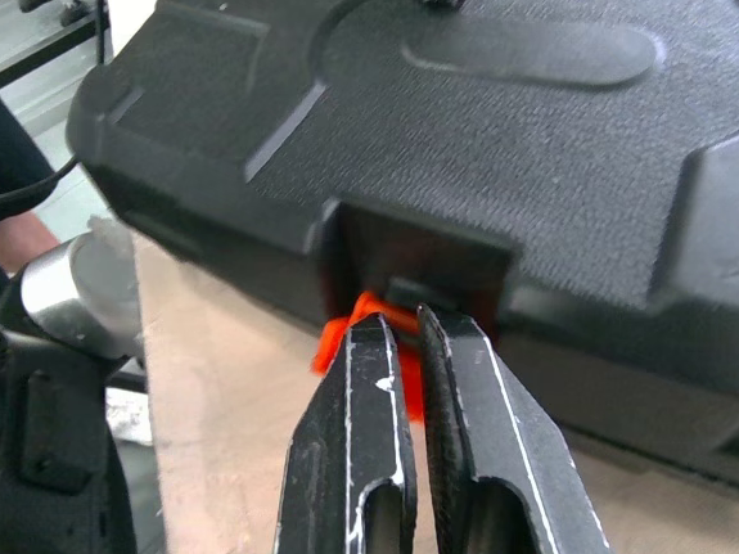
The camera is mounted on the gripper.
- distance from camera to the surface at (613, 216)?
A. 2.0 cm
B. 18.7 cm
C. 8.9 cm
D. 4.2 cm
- C
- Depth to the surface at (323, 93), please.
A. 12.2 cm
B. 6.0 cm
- A
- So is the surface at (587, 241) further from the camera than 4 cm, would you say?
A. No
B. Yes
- B
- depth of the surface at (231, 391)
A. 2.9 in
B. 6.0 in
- B
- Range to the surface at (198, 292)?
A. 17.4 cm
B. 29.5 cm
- A
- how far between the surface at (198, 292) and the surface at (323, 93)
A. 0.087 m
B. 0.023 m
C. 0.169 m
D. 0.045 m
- A
